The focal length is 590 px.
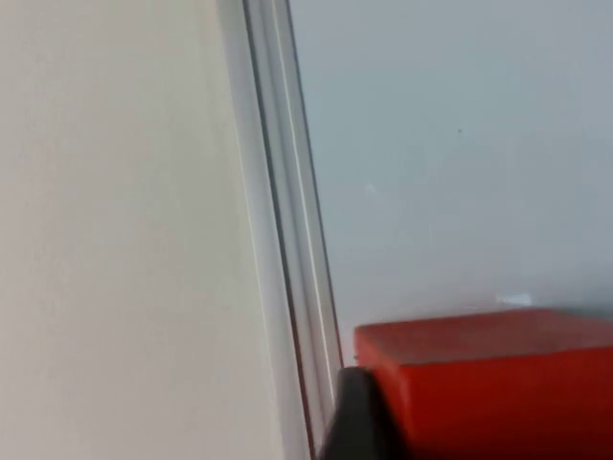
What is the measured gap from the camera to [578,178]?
17.2cm

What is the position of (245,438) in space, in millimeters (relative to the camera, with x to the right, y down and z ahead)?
(-18, 54, 162)

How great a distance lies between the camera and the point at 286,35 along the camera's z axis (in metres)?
0.165

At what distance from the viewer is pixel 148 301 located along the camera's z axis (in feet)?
0.529

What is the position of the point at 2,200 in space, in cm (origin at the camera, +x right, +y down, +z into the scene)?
(-8.2, -1.1, 15.9)

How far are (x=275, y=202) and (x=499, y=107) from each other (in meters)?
0.070

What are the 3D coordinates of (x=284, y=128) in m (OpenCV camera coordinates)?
(-0.007, -0.031, 0.164)

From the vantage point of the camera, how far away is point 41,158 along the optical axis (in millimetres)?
160

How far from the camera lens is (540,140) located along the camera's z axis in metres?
0.172

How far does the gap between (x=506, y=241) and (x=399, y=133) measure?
1.70 inches

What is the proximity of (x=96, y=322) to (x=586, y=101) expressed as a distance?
15.3 centimetres

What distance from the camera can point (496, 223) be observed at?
16.9cm

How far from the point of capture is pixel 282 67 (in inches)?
6.49

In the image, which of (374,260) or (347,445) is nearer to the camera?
(347,445)

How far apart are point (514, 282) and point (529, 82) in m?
0.058

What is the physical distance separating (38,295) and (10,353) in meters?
0.017

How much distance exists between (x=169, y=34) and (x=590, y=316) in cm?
14.2

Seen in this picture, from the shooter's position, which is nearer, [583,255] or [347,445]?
[347,445]

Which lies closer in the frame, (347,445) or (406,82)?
(347,445)

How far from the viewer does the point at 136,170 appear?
0.534 ft

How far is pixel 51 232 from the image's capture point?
0.159 metres
